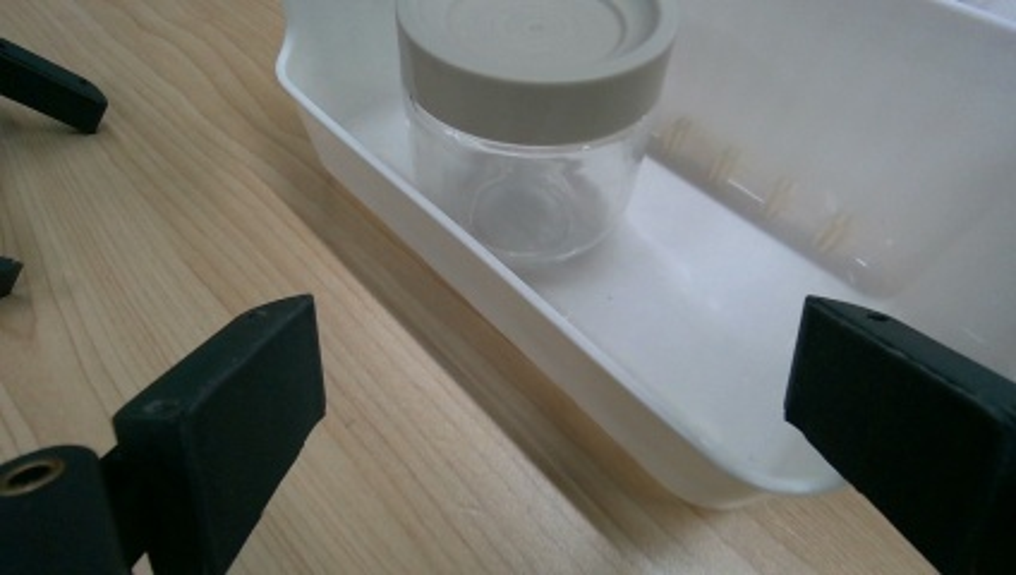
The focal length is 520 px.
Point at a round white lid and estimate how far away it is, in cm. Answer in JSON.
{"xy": [535, 73], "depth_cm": 12.6}
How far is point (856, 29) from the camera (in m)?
0.169
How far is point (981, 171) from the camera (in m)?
0.160
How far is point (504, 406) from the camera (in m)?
0.172
